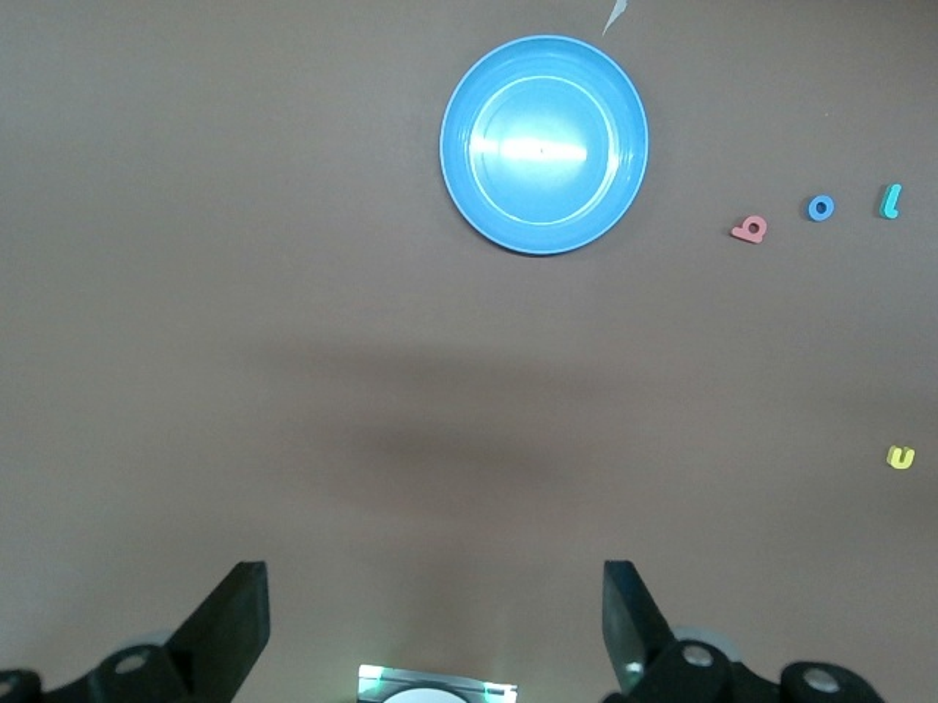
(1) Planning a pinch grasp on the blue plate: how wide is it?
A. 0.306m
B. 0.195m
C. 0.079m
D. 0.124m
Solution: B.
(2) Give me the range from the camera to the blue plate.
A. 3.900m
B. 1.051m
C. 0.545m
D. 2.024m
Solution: C.
